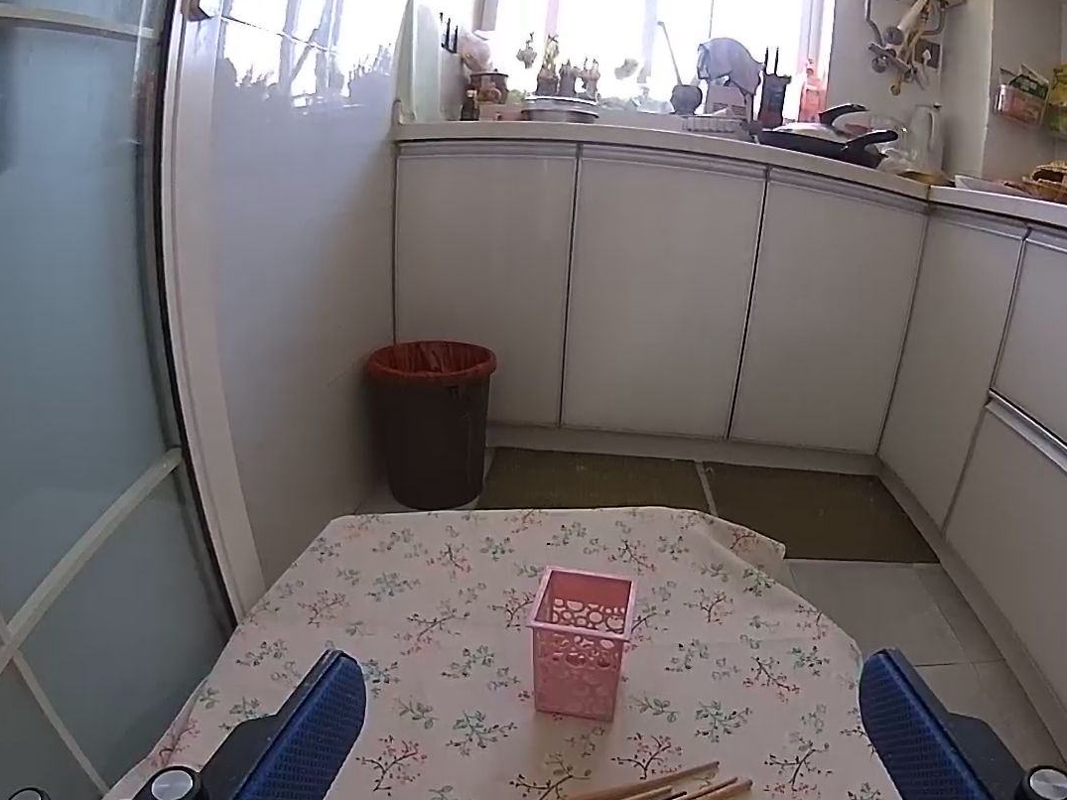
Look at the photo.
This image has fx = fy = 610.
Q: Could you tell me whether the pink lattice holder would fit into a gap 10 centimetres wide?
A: yes
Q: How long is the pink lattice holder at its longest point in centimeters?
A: roughly 11.8 centimetres
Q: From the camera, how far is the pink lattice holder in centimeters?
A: roughly 45.5 centimetres
